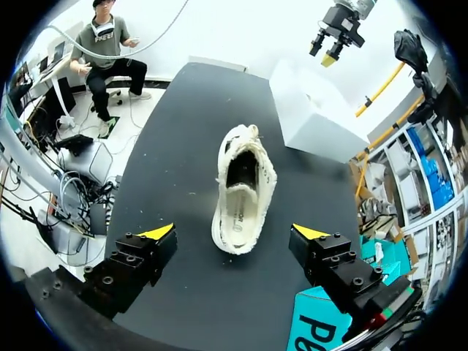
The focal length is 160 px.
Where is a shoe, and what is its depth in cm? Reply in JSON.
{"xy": [246, 179], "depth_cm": 25.7}
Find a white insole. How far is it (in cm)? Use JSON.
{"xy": [241, 205], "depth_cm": 27.0}
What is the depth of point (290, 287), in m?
0.245
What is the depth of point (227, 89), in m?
0.476
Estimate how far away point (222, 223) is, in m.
0.238
